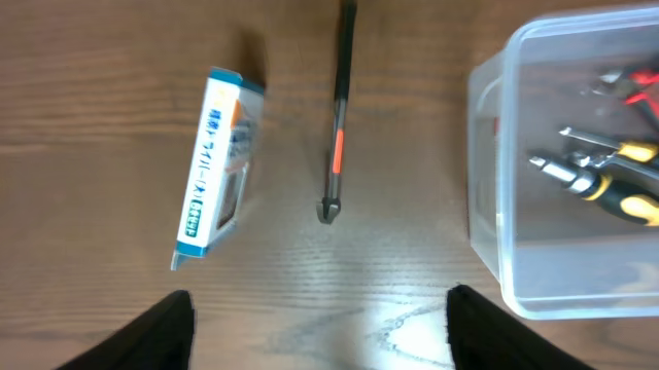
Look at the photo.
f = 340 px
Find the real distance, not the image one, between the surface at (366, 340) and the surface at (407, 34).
~29 cm
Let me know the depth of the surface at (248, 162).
~30 cm
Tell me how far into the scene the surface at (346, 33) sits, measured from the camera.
~28 cm
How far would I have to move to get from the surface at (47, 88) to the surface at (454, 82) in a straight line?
~37 cm
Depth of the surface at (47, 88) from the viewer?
~31 cm
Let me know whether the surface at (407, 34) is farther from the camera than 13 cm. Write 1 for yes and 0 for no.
1
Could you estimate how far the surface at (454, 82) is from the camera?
~29 cm
